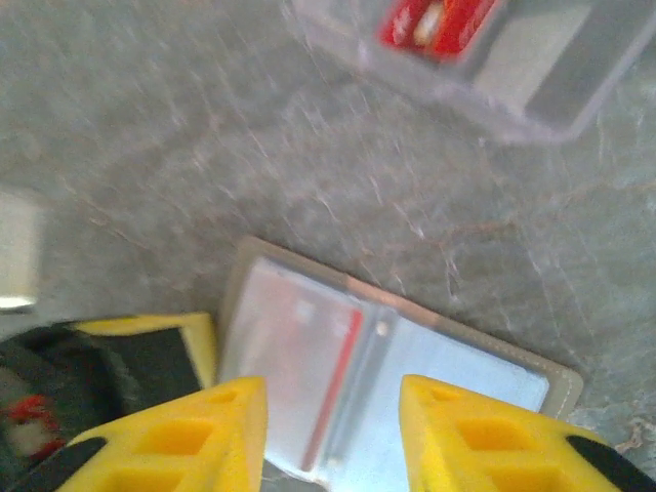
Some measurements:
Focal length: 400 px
Query: Along the gripper's pointing direction, how far is the fingertip plane from the card holder at (451, 354)?
Result: Approximately 2.3in.
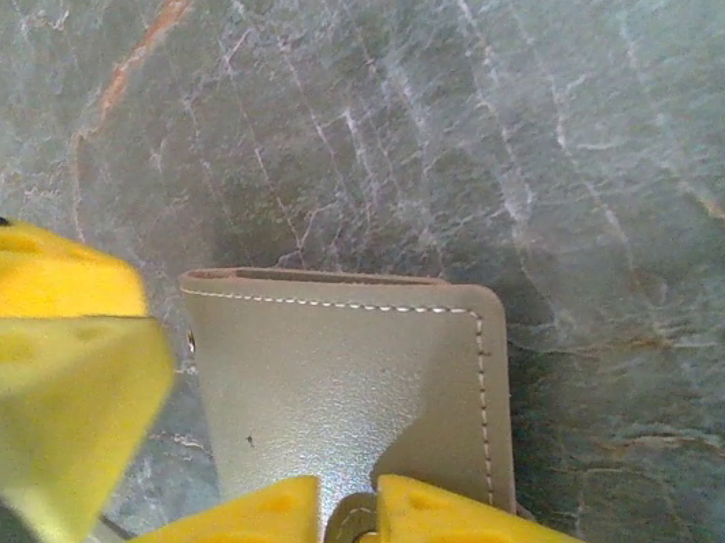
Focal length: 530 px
Query: Along the gripper's pointing direction, how far is the fingertip plane from the card holder at (344, 370)?
Result: Approximately 0.4in.
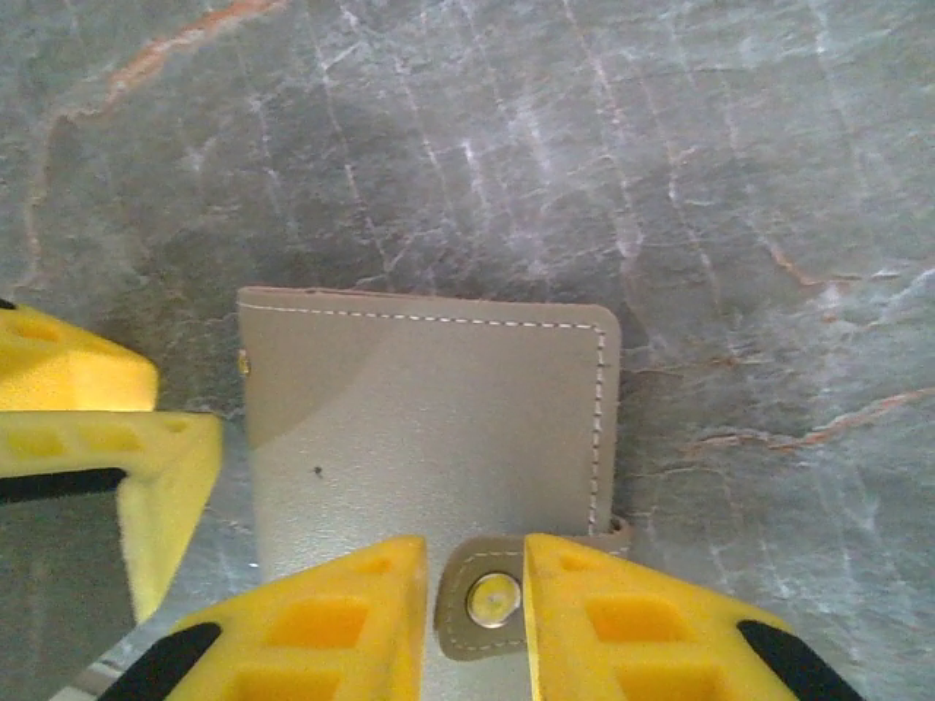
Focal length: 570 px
Query: Along the gripper's pointing direction, how far is the fingertip plane from the card holder at (424, 409)?
Result: Approximately 0.9in.
